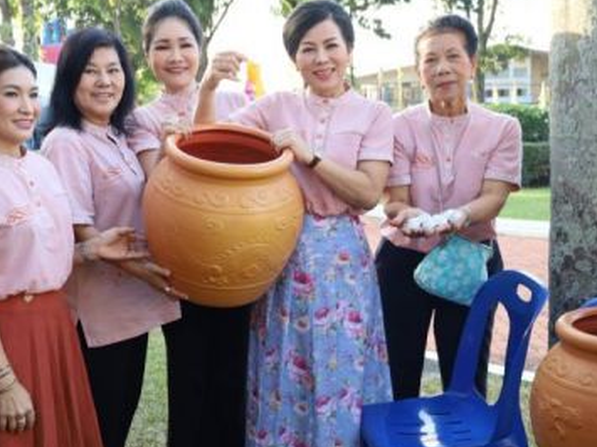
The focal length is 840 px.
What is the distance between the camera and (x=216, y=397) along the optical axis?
2845 millimetres

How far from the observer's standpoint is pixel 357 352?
8.61ft

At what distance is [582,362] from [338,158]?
38.1 inches

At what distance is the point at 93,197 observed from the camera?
257 centimetres

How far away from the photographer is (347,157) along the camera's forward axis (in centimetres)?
261

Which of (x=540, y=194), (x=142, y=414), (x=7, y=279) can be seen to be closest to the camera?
(x=7, y=279)

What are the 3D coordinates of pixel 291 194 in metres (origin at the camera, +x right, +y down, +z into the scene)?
(-0.02, -0.08, 2.30)

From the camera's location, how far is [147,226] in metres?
2.32

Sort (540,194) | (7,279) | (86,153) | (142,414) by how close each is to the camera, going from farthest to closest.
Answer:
1. (540,194)
2. (142,414)
3. (86,153)
4. (7,279)

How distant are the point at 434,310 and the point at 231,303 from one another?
0.99 meters

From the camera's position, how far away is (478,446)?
2546mm

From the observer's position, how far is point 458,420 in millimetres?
2726

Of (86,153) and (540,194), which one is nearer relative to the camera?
(86,153)

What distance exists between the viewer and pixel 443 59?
113 inches

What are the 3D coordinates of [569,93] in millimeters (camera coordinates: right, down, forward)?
(814, -392, 2645)

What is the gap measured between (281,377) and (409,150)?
35.3 inches

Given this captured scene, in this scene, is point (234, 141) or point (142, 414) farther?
point (142, 414)

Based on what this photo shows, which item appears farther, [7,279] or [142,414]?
[142,414]

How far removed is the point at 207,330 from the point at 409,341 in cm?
78

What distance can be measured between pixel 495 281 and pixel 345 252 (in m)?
0.52

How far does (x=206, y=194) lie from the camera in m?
2.17

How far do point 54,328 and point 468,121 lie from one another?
1.55 meters

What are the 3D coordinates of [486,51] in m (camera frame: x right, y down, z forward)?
(5.03, -4.64, 23.44)
